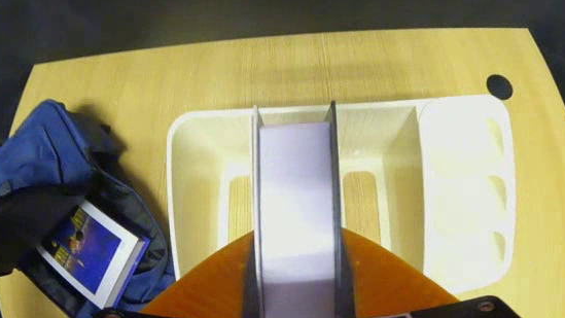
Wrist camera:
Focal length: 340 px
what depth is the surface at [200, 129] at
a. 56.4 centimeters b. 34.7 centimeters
b

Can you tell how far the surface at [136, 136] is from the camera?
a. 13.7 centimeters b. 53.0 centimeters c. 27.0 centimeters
b

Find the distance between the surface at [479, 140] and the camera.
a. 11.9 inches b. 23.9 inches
a

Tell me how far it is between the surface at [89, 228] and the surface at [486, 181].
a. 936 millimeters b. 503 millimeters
b

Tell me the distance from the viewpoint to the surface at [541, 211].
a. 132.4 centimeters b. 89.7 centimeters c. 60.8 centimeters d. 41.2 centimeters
d

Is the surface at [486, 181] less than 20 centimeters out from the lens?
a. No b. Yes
a

